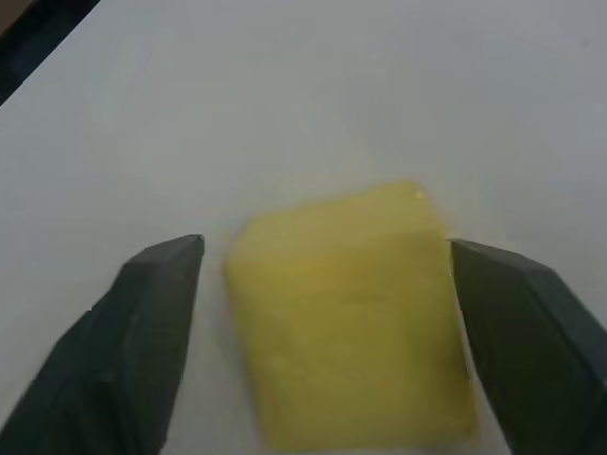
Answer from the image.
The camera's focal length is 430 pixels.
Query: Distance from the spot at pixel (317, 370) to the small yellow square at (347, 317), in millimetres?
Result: 13 millimeters
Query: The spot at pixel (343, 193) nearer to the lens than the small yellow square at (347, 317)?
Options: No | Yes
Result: No
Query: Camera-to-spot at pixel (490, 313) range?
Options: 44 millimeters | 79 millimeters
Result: 79 millimeters
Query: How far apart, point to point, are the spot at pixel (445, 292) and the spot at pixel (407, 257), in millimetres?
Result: 11 millimeters
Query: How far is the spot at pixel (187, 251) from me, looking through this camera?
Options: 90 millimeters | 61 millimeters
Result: 90 millimeters
